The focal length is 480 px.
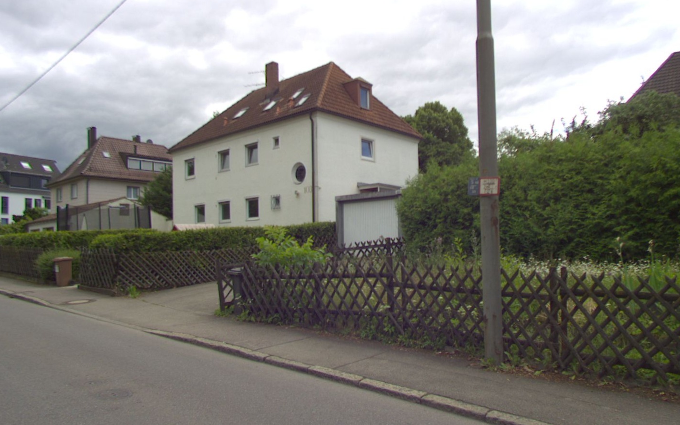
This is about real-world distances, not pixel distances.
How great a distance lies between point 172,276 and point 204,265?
39.6 inches

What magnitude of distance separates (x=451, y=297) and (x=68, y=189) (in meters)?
45.8

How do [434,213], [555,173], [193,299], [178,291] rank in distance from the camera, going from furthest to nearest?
[178,291] > [193,299] > [434,213] > [555,173]

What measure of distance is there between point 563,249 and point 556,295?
4160 millimetres

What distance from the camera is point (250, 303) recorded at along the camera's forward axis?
8.44 m

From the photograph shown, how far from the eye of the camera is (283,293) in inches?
312

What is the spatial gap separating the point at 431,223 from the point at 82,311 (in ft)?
26.1

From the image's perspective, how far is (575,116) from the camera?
1613 cm

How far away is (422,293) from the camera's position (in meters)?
6.10

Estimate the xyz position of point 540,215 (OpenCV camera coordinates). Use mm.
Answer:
(3850, 56, 9107)

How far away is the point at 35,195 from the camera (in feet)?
230

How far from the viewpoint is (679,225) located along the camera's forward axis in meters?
7.72

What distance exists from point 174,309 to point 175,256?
12.5ft

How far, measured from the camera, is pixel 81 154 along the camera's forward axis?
46.6 m

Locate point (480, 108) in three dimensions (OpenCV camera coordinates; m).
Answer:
(1.60, -1.14, 5.42)

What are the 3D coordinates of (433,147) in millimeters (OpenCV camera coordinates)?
(9193, -6214, 47037)

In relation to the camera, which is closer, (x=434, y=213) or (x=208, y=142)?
(x=434, y=213)

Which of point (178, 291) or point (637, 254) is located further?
point (178, 291)

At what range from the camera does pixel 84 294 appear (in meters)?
13.1

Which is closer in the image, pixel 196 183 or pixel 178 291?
pixel 178 291

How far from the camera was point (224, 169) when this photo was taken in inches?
1090

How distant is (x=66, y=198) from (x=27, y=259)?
29.1 m

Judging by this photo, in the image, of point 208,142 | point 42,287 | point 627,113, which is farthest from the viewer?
point 208,142
